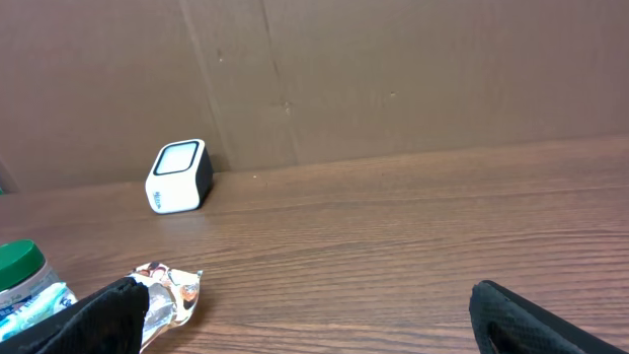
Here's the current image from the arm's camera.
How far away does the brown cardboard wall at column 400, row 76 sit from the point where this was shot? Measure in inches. About 21.5 inches from the camera.
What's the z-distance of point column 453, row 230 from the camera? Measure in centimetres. Point column 453, row 230 sits about 38.7 centimetres away.
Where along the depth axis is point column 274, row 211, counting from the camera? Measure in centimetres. Around 50.6 centimetres.
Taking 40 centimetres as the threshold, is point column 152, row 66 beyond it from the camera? yes
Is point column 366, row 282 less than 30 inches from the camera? yes
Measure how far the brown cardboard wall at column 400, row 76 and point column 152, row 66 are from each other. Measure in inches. roughly 18.0 inches
